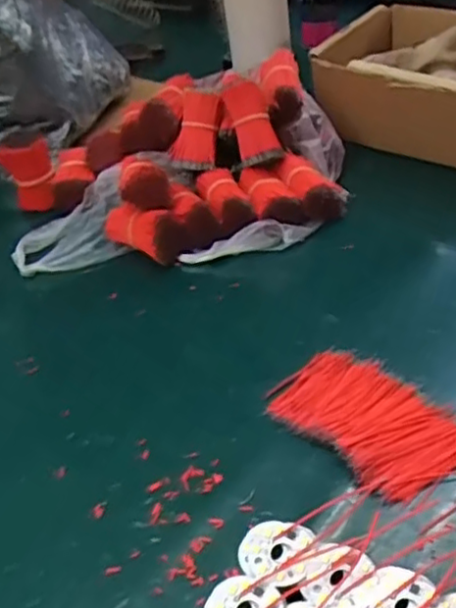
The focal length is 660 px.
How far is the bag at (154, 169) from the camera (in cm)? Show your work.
Opposite edges: (14, 248), (344, 154)
Actual size ≈ 29.7 cm
Apparent size = √((344 − 14)² + (248 − 154)²) = 343 px
Distance from the camera = focal length × actual size ÷ apparent size = 660 × 29.7 ÷ 343 = 57.1 cm
